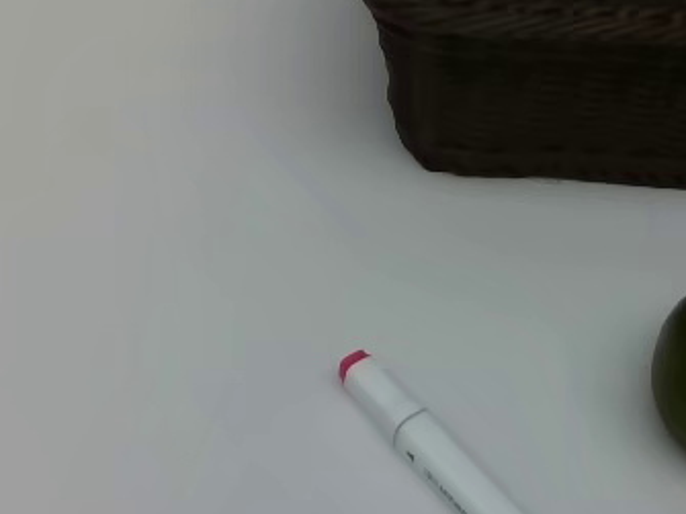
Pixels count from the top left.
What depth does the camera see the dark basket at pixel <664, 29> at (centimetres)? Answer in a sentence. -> The z-distance from the camera to the dark basket at pixel <664, 29> is 46.2 centimetres.
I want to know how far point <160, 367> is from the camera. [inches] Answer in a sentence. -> The distance from the camera to point <160, 367> is 19.0 inches.
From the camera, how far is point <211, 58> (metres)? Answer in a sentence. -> From the lens, point <211, 58> is about 0.610 metres away.
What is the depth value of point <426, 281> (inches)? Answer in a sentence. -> Point <426, 281> lies at roughly 20.7 inches from the camera.
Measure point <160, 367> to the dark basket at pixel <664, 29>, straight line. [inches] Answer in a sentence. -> The actual distance between point <160, 367> and the dark basket at pixel <664, 29> is close to 9.0 inches.
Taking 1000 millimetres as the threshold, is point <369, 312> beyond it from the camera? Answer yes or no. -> no
